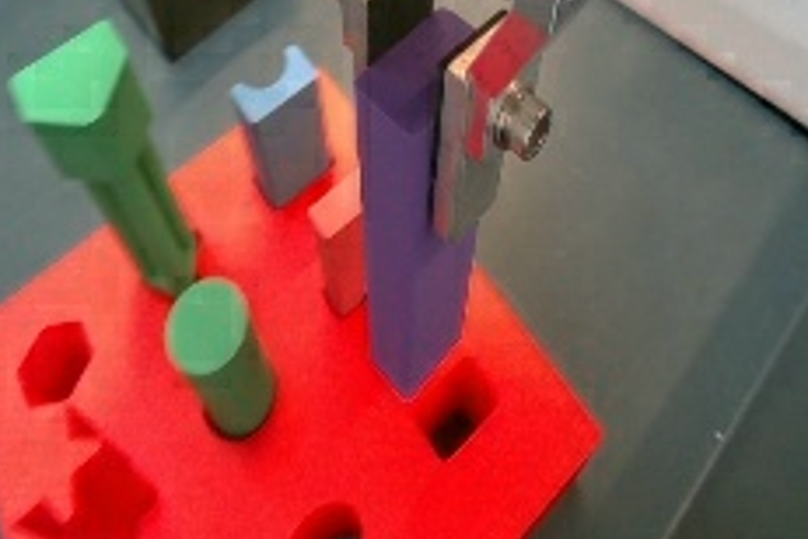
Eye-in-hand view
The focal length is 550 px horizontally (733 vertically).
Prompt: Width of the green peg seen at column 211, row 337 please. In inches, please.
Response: 1.2

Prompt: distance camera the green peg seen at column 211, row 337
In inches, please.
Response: 8.5

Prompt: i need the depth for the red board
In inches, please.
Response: 9.2

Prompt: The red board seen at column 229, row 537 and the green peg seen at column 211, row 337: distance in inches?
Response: 2.7

